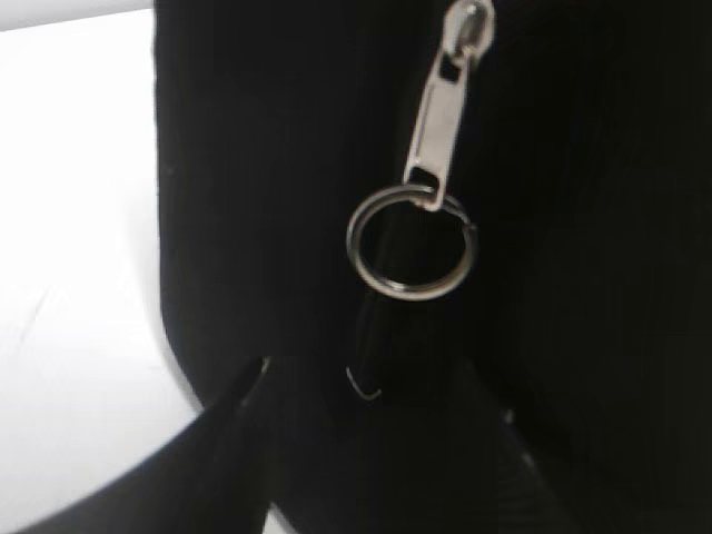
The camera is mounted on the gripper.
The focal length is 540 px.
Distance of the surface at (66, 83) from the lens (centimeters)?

About 36.9 cm from the camera.

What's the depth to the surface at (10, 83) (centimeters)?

36.2 cm.

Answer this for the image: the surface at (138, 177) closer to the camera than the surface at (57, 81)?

yes

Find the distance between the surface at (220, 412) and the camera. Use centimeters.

Looks like 9.4 cm.

